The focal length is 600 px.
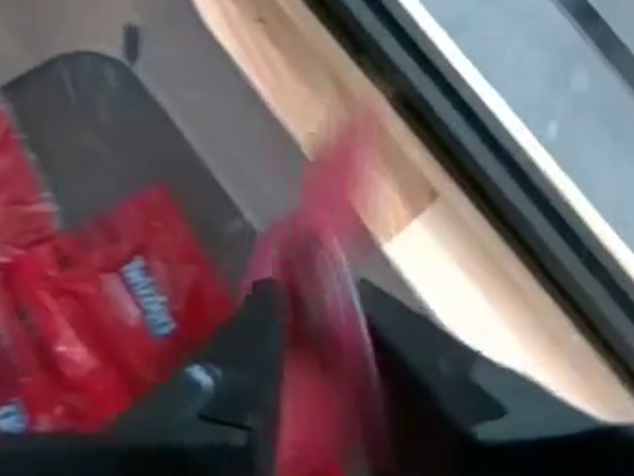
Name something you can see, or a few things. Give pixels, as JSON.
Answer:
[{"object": "red candy packet", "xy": [318, 252]}]

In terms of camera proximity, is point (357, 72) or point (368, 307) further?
point (357, 72)

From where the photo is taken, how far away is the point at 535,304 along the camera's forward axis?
230 millimetres

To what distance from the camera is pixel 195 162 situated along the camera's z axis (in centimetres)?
19.9

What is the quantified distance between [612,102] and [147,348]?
4.824 ft

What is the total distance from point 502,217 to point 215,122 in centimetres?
11.1

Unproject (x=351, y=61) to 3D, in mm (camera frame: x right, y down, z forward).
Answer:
(13, -67, 226)

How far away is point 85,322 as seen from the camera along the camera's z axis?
17.1 centimetres

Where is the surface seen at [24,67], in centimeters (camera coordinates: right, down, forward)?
(-9.8, -5.7, 19.1)

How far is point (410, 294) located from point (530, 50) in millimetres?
1309

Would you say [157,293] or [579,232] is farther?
[579,232]

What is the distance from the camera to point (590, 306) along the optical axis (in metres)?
0.221

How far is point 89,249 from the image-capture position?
175 mm

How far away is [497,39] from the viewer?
134.3 centimetres

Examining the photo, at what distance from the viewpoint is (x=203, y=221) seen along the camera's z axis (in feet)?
0.639

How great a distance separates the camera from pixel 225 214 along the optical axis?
19.9cm

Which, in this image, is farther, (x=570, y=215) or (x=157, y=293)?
(x=570, y=215)
